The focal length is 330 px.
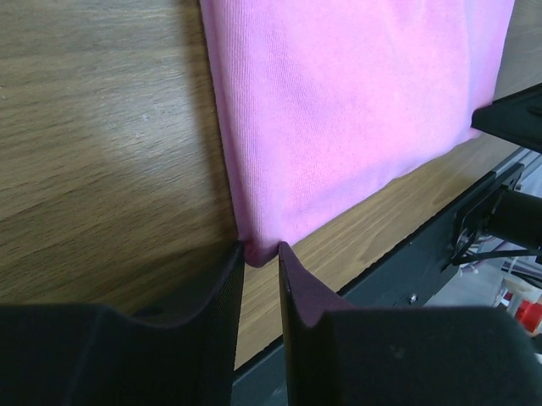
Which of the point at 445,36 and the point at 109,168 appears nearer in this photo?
the point at 109,168

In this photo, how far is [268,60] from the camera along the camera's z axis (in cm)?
11.2

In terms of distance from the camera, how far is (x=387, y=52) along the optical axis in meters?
0.15

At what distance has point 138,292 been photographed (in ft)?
0.41

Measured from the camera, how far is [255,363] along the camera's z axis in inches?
7.75

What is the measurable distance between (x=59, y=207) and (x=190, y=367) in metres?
0.07

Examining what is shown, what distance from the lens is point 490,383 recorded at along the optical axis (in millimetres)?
29

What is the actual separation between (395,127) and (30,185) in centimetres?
16.2

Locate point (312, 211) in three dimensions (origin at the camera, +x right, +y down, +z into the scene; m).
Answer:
(0.018, 0.002, 0.155)

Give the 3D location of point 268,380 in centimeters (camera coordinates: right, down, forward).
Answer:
(-0.3, 11.2, 21.2)

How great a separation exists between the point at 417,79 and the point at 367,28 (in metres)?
0.06

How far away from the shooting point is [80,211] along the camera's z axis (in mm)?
100

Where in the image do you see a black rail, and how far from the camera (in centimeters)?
[474,211], 37.2 centimeters

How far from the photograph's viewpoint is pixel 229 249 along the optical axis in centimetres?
13.1

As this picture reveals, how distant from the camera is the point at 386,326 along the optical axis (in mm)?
32

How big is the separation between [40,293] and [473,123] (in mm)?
283

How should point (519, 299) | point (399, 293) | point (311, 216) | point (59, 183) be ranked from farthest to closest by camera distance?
point (519, 299)
point (399, 293)
point (311, 216)
point (59, 183)

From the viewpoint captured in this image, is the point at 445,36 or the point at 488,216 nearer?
the point at 445,36
